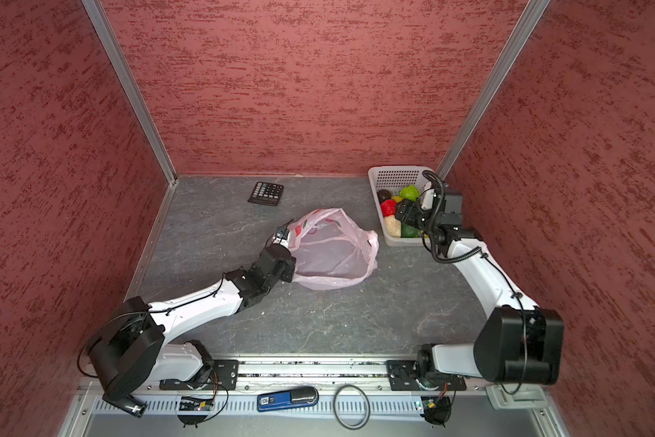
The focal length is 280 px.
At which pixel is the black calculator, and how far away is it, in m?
(268, 193), 1.153 m
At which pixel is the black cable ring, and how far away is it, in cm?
(369, 407), 70.4 cm
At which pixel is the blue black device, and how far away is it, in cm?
(302, 397), 67.1 cm
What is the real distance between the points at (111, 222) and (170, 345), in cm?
49.2
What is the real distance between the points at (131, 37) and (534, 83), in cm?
118.1
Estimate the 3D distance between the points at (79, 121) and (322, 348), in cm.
90.5
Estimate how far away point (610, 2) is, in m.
0.603
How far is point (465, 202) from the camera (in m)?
1.082
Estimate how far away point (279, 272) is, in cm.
66.5
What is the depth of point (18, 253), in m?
0.569
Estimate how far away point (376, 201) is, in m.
1.023
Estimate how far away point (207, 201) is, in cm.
115.4
